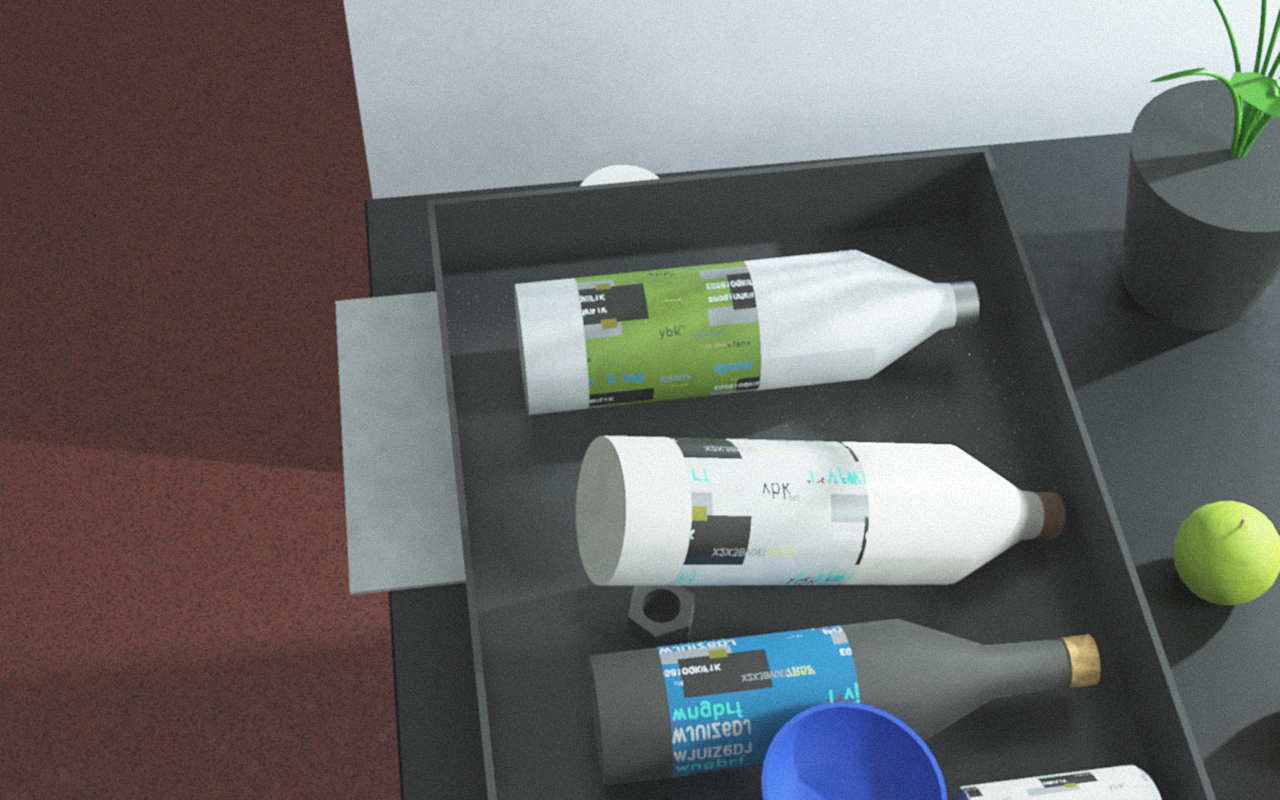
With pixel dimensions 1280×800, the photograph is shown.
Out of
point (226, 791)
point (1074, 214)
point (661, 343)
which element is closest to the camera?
point (661, 343)

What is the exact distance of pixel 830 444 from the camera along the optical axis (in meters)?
1.16

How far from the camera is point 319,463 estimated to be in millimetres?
2214

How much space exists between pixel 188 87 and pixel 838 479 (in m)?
1.69

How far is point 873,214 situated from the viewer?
1.39 m

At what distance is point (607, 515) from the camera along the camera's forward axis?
1.11 m

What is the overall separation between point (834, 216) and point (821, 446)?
284 mm

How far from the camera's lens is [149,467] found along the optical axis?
7.245 ft

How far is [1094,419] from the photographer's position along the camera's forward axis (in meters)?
1.31

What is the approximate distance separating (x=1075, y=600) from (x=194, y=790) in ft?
3.57

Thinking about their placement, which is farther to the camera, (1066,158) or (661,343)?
(1066,158)

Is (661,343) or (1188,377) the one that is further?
(1188,377)

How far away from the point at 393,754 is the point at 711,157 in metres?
0.71

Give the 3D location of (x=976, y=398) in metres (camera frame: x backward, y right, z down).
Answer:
(-1.311, 0.232, -0.001)

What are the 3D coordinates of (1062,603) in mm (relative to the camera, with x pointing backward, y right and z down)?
(-1214, 270, 130)

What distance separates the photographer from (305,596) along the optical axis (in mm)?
2107

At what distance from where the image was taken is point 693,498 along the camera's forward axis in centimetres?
109.5
